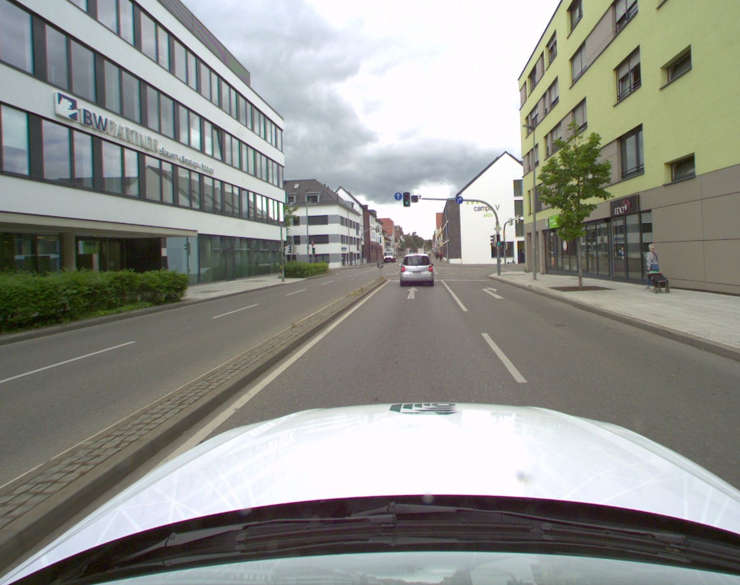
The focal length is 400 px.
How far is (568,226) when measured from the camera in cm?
1443

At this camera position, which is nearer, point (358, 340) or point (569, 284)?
point (358, 340)

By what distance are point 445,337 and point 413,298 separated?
6.28 meters

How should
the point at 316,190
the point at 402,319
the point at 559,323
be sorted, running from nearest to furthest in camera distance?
1. the point at 559,323
2. the point at 402,319
3. the point at 316,190

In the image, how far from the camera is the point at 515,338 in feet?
22.7

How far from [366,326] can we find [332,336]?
1125mm

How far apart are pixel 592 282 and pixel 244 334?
46.2ft

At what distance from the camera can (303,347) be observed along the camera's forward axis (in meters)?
6.85

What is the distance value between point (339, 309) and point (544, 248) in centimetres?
2190

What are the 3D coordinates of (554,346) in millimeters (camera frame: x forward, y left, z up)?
(6314, -2962, -881)

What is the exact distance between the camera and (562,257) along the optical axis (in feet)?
79.1

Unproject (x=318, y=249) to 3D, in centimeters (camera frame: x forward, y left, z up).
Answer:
(5900, 735, 608)

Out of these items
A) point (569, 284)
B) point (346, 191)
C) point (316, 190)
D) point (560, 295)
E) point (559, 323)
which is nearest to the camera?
point (559, 323)

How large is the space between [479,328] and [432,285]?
11048 millimetres

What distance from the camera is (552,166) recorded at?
14710 mm

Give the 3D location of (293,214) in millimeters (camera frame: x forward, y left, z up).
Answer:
(47637, 8951, 8927)

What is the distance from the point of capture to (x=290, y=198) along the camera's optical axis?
58680mm

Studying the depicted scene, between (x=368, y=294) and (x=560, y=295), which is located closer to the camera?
(x=560, y=295)

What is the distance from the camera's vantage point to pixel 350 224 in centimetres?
6810

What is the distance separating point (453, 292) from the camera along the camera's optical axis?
51.2 feet

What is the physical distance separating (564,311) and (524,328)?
2.83 m

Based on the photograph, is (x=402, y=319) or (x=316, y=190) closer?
(x=402, y=319)

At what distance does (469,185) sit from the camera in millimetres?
55903
